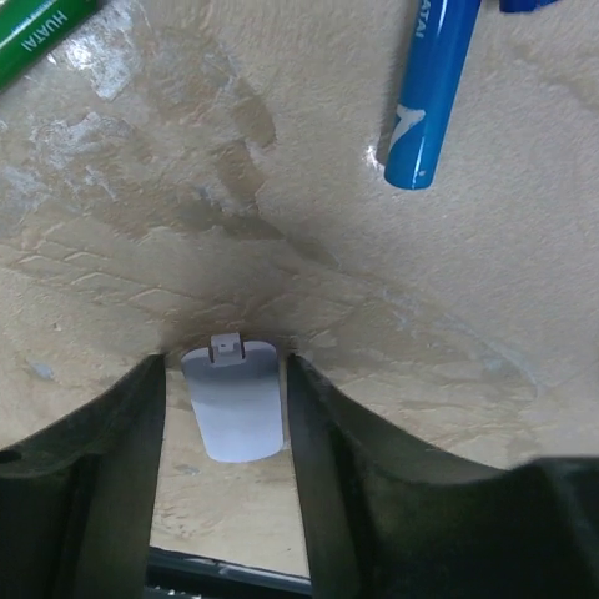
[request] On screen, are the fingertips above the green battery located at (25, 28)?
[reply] No.
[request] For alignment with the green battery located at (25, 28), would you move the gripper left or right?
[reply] My answer: left.
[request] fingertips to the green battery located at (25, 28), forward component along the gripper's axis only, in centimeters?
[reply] I'd say 1.4cm.
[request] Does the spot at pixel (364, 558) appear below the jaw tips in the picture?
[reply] Yes.
